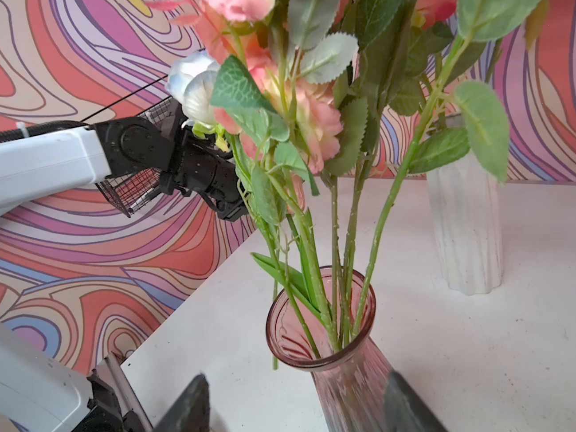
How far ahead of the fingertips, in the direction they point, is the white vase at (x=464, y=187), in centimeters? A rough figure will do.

27cm

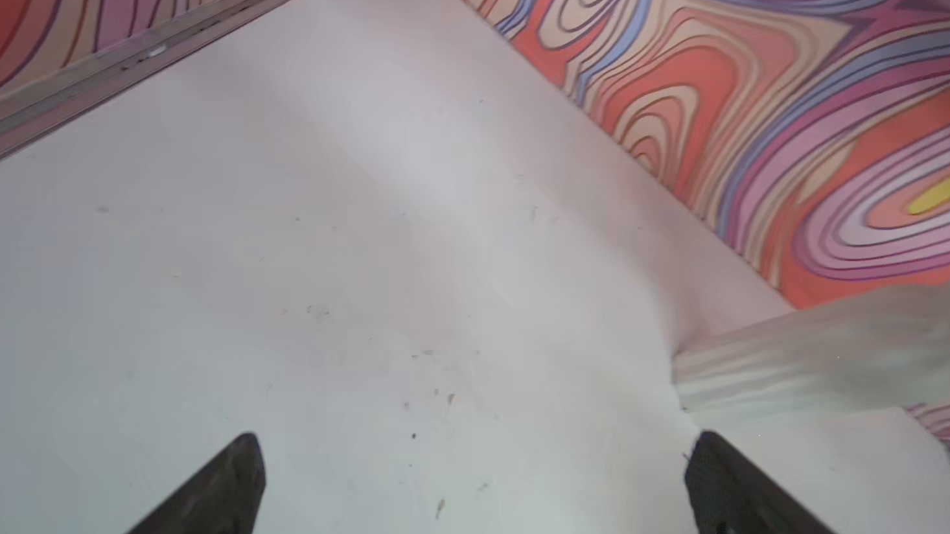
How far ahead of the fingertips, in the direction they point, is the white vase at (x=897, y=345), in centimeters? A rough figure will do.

17cm

